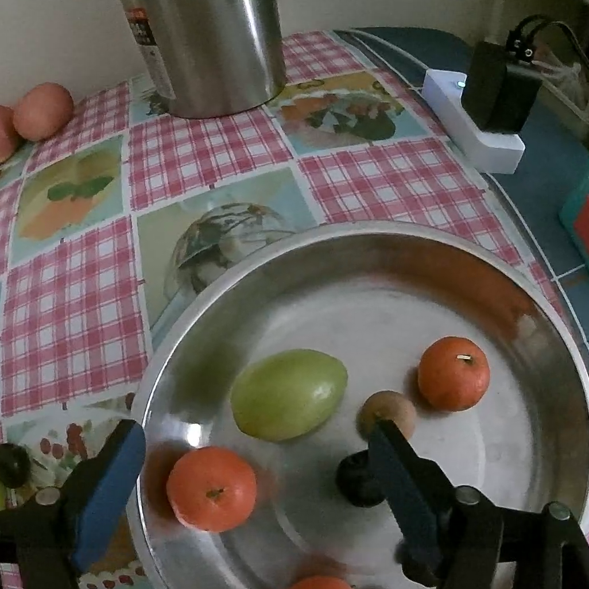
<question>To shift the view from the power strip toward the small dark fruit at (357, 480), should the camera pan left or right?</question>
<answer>left</answer>
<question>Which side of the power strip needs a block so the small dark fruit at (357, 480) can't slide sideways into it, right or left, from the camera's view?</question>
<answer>left</answer>
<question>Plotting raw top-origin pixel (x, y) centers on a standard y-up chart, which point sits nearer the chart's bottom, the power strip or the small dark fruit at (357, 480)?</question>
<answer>the power strip</answer>
